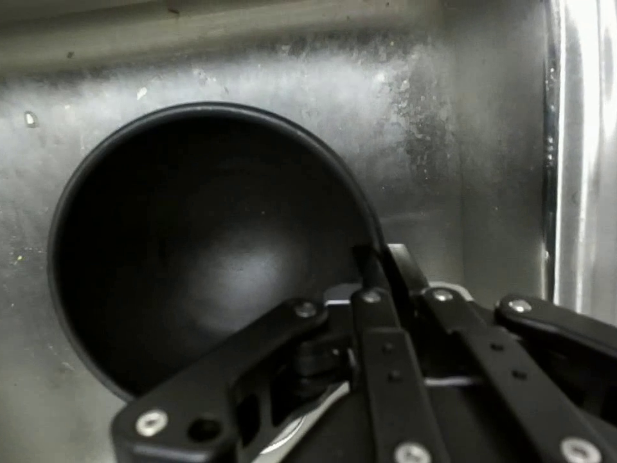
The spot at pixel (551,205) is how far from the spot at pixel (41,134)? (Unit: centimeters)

I'd say 30.2 centimeters.

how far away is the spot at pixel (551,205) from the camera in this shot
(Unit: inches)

Estimated at 7.6 inches.

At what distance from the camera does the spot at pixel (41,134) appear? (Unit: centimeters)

Estimated at 30.8 centimeters.

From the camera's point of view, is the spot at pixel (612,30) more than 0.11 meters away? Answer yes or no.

yes

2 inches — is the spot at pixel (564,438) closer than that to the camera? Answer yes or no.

no

